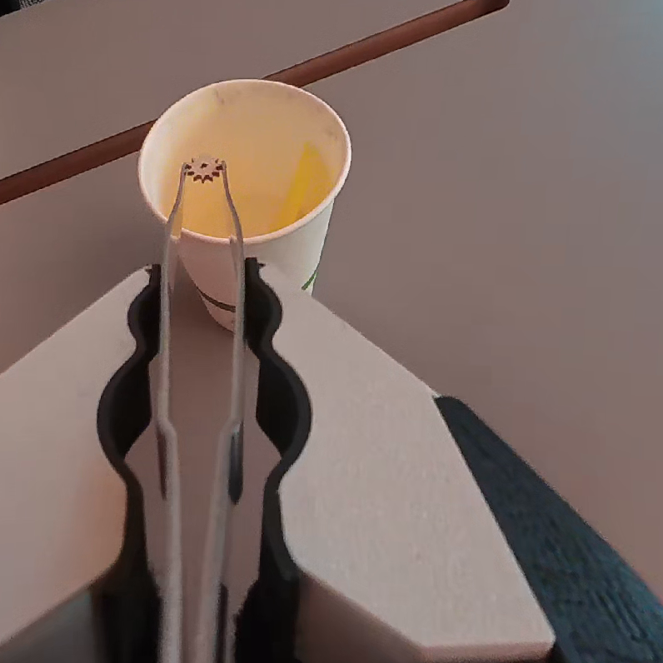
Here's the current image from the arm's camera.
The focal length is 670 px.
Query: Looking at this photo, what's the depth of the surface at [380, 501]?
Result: Around 8.1 centimetres.
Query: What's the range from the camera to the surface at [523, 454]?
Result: Roughly 34.5 centimetres.
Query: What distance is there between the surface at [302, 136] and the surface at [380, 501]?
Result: 25.0 centimetres or so.
